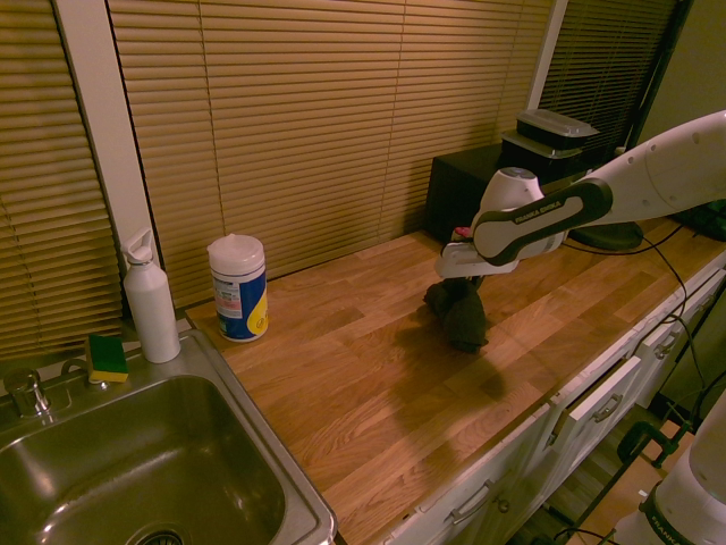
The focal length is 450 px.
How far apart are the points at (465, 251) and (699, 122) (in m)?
0.453
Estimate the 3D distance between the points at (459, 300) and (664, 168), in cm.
53.8
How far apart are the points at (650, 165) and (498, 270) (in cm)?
44.6
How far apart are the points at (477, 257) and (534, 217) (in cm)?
25.4
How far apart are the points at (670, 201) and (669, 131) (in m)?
0.092
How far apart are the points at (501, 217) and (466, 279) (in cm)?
27.0
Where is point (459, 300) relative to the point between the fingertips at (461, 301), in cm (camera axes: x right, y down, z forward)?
-0.8, -0.4, -2.3
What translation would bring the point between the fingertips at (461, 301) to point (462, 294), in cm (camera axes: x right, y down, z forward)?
-0.5, -1.8, -3.5
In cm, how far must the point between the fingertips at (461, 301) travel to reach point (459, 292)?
4.5
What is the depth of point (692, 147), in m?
0.554
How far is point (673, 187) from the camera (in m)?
0.584
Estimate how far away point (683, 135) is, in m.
0.567
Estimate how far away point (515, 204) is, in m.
0.852
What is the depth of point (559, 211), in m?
0.682
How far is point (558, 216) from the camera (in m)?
0.685
